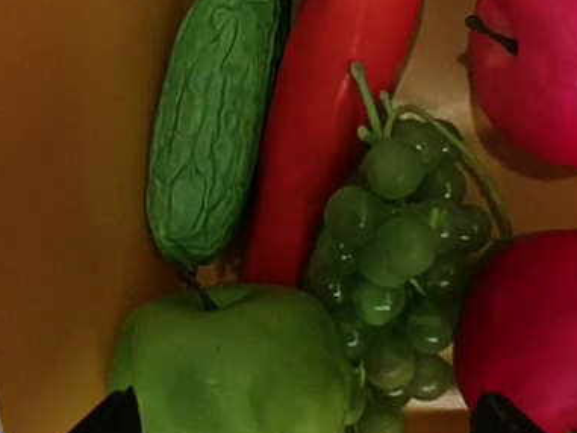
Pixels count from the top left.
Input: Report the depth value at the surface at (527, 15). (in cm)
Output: 12.4 cm
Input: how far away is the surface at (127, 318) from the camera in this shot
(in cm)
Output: 16.0 cm
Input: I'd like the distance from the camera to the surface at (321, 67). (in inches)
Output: 6.4 in
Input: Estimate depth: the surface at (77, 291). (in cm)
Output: 14.8 cm
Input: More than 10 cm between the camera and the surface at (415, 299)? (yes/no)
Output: Yes
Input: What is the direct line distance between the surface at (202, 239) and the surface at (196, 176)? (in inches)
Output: 0.9 in
